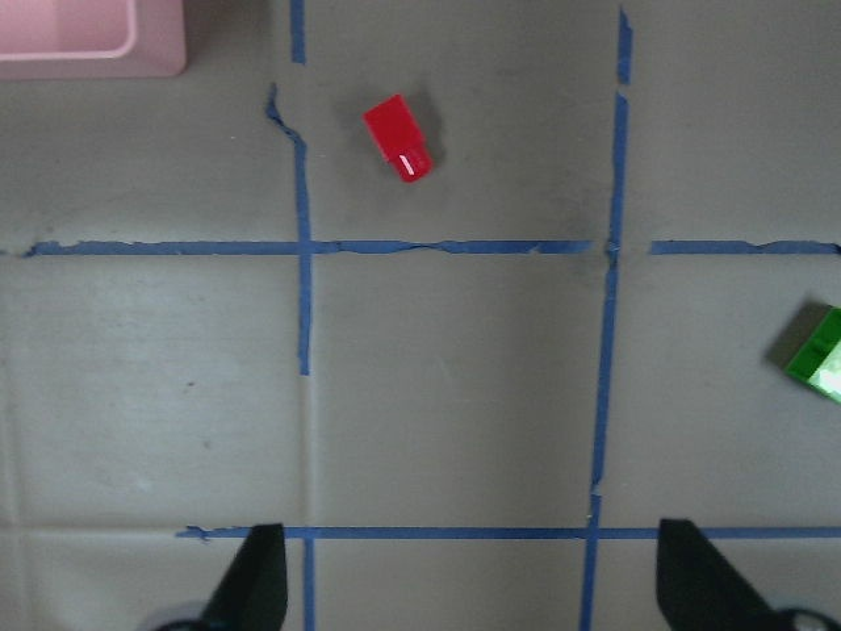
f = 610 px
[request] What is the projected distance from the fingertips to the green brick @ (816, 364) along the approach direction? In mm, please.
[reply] Around 303 mm forward.
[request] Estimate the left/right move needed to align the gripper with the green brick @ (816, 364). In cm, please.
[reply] Estimate: 28.8 cm right.
